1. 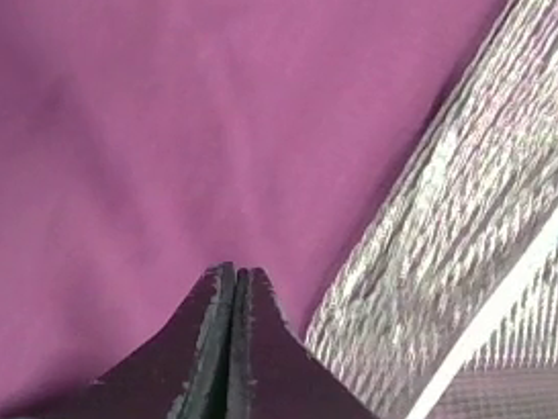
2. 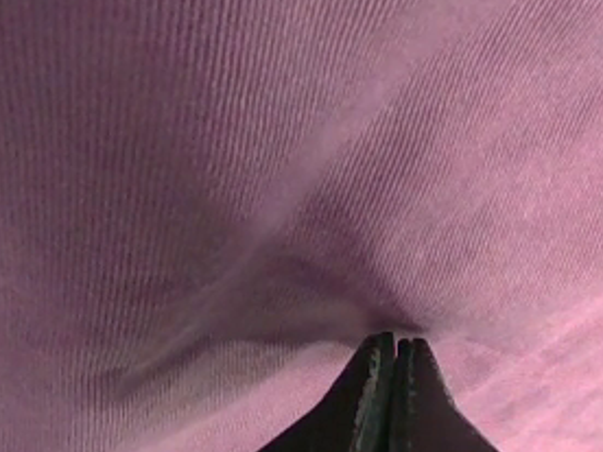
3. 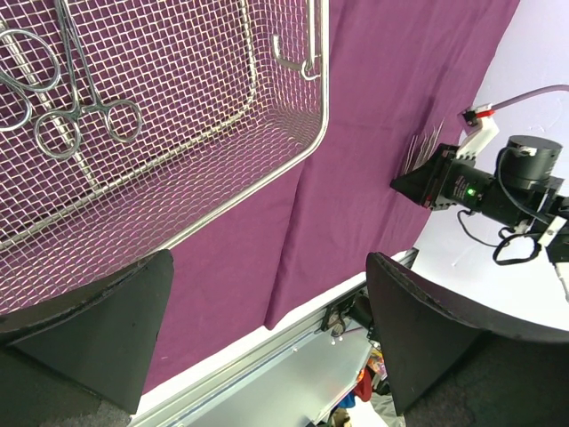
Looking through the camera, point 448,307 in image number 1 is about 287 mm away.
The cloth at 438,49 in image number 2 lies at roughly 90 mm from the camera.
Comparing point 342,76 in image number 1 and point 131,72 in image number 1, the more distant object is point 342,76 in image number 1.
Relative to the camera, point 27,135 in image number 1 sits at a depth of 208 mm.
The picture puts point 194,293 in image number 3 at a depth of 365 mm.
